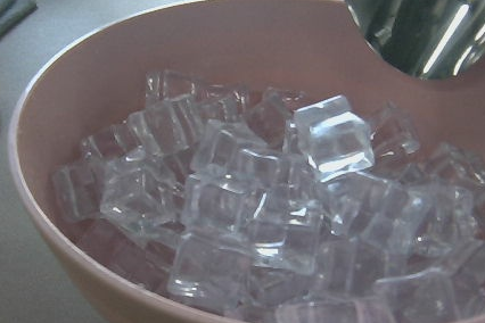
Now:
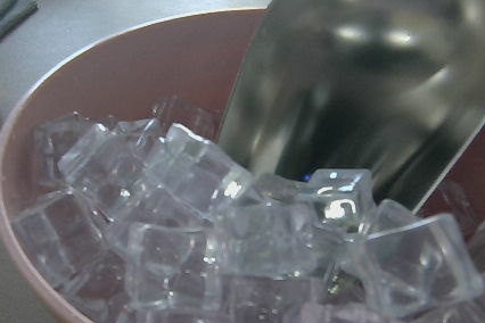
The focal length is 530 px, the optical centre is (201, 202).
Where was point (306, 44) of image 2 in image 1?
moved
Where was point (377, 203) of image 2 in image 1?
moved
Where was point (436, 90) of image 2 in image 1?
moved
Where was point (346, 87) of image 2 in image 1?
moved
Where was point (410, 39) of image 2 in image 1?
moved
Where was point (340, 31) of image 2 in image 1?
moved
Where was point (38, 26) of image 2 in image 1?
[37, 25]
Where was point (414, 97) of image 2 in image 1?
moved
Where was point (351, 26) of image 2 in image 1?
moved
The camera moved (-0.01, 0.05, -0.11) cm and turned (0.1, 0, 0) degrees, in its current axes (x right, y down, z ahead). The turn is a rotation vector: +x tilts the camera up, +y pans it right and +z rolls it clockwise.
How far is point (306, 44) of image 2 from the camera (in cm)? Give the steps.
Same point in image 1: it moved, so can't triangulate
Estimated depth ≈ 21.3 cm
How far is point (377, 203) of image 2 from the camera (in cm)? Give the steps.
Same point in image 1: it moved, so can't triangulate
Estimated depth ≈ 19.5 cm
